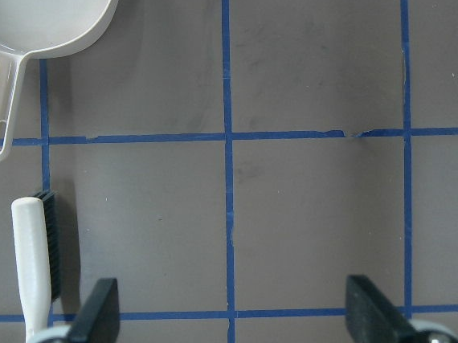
Would the handle at x=10, y=66 remain out ahead of the end effector after it moves 17 in forward? Answer yes or no.
no

Tell me the horizontal and vertical moves to align the end effector with the handle at x=10, y=66.
left 9.4 in; up 5.1 in

